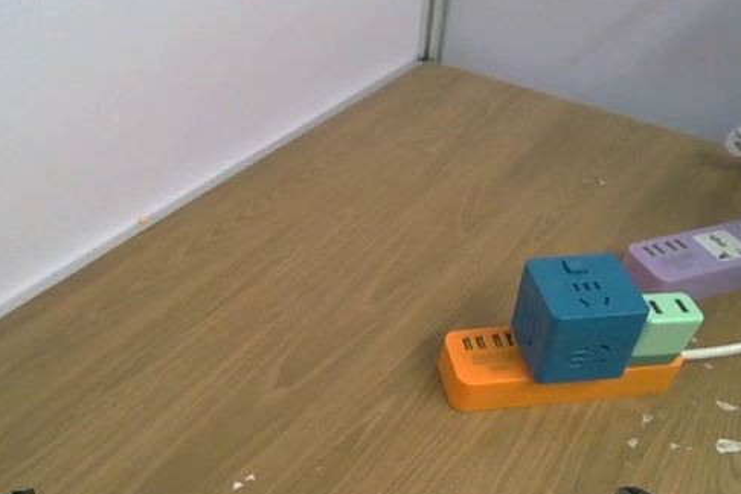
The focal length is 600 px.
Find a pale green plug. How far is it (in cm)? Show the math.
Location: (674, 317)
Edge pixels: (662, 363), (676, 293)
Span in the image = √((676 − 662)² + (363 − 293)²) = 71 px
Real span ≈ 4.7 cm
Distance = focal length × real span / span in the image = 600 × 4.7 / 71 = 39.7 cm
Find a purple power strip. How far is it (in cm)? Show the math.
Location: (726, 256)
Edge pixels: (708, 228), (722, 292)
Span in the image = √((722 − 708)² + (292 − 228)²) = 66 px
Real span ≈ 5.5 cm
Distance = focal length × real span / span in the image = 600 × 5.5 / 66 = 50.0 cm
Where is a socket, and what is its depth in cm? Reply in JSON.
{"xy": [485, 374], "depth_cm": 39.5}
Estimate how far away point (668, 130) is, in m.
0.682
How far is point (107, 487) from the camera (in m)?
0.378
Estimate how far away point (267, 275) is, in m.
0.519
